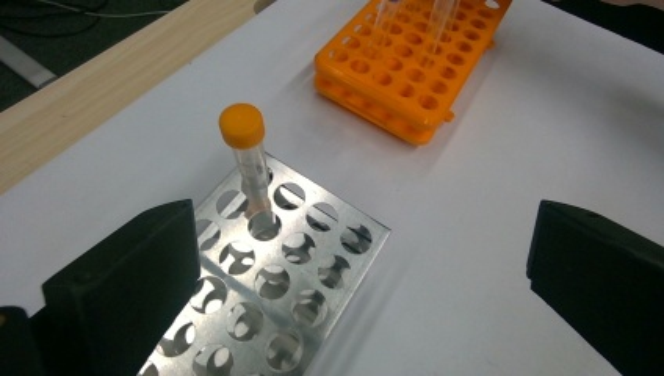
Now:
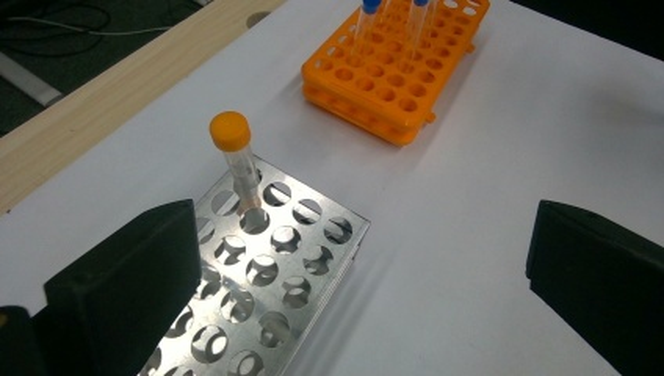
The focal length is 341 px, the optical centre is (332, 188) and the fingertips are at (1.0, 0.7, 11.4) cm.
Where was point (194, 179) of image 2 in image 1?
[195, 176]
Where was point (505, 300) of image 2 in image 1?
[523, 313]
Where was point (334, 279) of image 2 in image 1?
[351, 293]
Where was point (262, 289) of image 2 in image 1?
[272, 301]
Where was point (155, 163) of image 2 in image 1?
[154, 156]
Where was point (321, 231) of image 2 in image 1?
[338, 238]
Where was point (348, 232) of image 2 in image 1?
[365, 240]
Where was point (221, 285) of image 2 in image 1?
[226, 295]
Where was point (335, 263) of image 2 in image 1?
[353, 276]
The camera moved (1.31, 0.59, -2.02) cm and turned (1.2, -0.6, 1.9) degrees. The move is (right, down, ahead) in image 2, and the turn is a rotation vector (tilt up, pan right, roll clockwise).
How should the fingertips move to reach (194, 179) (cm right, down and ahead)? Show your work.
In image 1: (195, 176)
Lens distortion: small
With the camera's turn undone = (195, 176) rotated by (-1.2, 0.6, -1.9) degrees = (199, 188)
Disparity in y = 188 − 179 = 9 px, too small to triangulate
Estimated depth ≈ 30.7 cm
Right of the camera = (x − centre x) × depth ÷ focal length = (194 − 332) × 30.7 ÷ 341 = -12.4 cm
Down from the camera = (y − centre y) × depth ÷ focal length = (179 − 188) × 30.7 ÷ 341 = -0.8 cm
Offset = (right, down, depth) − fingertips = (-12.4, -0.8, 30.7) − (1.0, 0.7, 11.4) = (-13.4, -1.5, 19.3) cm
Is that point where the fingertips would close? no
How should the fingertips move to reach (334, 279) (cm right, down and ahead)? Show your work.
In image 1: (351, 293)
Lens distortion: small
With the camera's turn undone = (351, 293) rotated by (-1.2, 0.6, -1.9) degrees = (358, 300)
Disparity in x = 358 − 334 = 24 px
Pixels from centre = 358 − 332 = 26 px
Depth = (focal length × move right − pixels from centre × move ahead) ÷ disparity = (341 × 1.31 − 26 × (-2.02)) ÷ 24 = (446.71 − (-52.52)) ÷ 24 = 499.23 ÷ 24 = 20.8 cm
Right of the camera = (x − centre x) × depth ÷ focal length = (334 − 332) × 20.8 ÷ 341 = 0.1 cm
Down from the camera = (y − centre y) × depth ÷ focal length = (279 − 188) × 20.8 ÷ 341 = 5.6 cm
Offset = (right, down, depth) − fingertips = (0.1, 5.6, 20.8) − (1.0, 0.7, 11.4) = (-0.9, 4.9, 9.4) cm
Is that point where the fingertips would close? no
